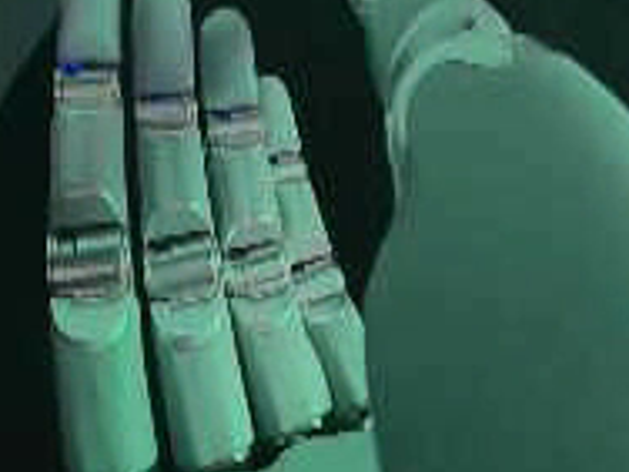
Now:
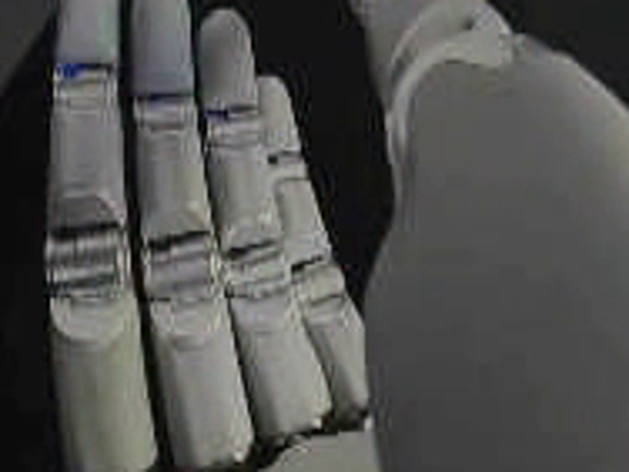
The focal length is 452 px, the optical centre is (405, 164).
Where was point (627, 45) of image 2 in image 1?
out of view
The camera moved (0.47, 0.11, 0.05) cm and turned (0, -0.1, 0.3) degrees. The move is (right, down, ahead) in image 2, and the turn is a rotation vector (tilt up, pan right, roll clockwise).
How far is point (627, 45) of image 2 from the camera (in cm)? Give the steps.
Same point in image 1: out of view, so can't triangulate
Depth by eye ~ 88.3 cm
